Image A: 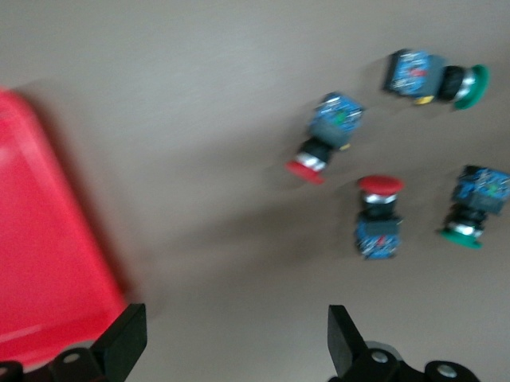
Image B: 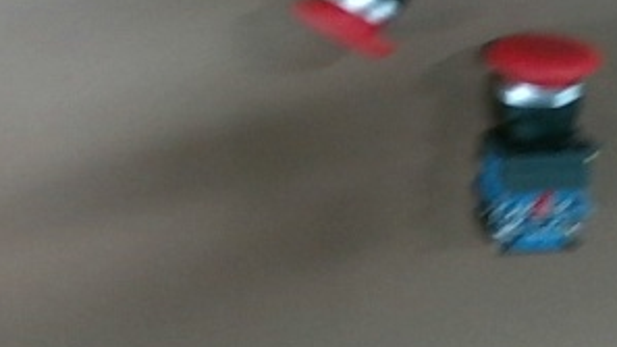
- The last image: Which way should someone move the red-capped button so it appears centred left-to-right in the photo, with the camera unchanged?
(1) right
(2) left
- (2) left
